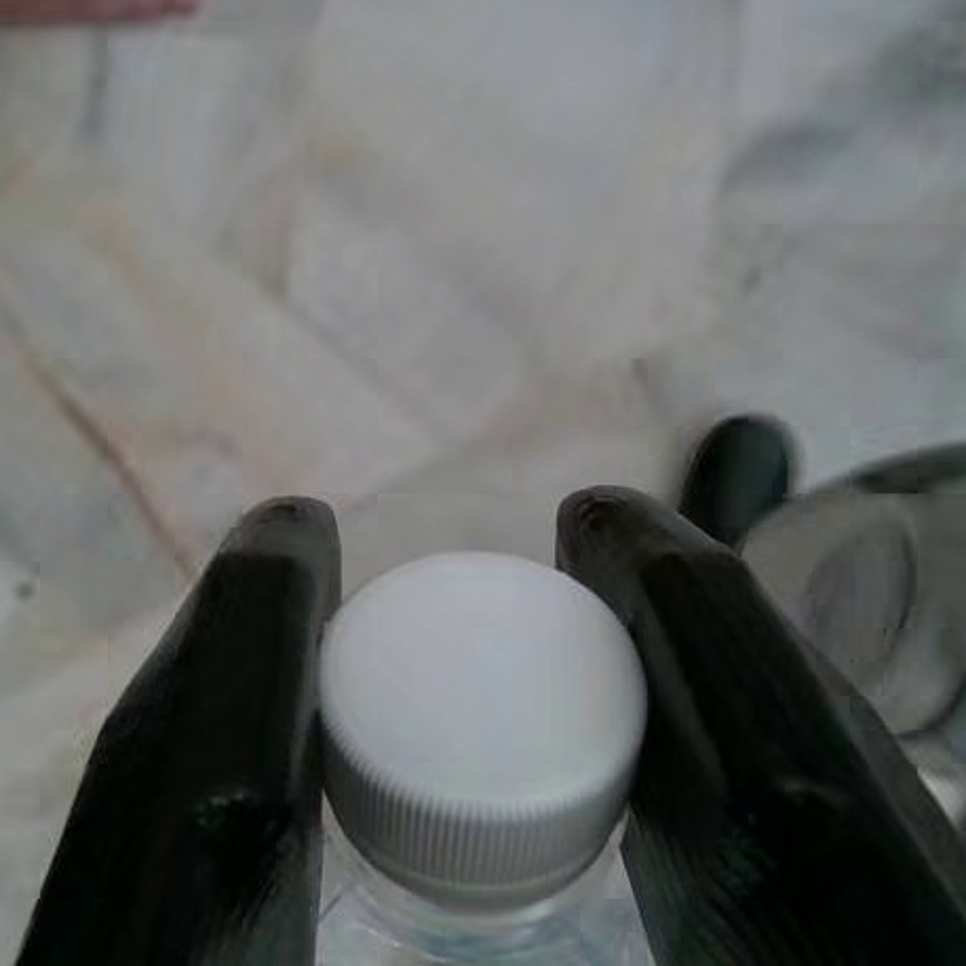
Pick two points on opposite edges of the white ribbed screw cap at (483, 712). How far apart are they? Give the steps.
Physical size ≈ 3.1 cm
Opposite edges: (483, 553), (483, 918)
Apparent size = 918 - 553 = 365 px
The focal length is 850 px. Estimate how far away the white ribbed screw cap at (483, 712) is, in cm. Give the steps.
Distance from the camera = focal length * physical size / apparent size = 850 * 3.1 / 365 = 7.2 cm
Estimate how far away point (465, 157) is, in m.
0.680
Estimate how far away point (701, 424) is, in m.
0.633
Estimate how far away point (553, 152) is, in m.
0.666
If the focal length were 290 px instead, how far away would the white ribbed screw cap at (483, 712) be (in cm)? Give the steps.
Distance from the camera = focal length * physical size / apparent size = 290 * 3.1 / 365 = 2.5 cm
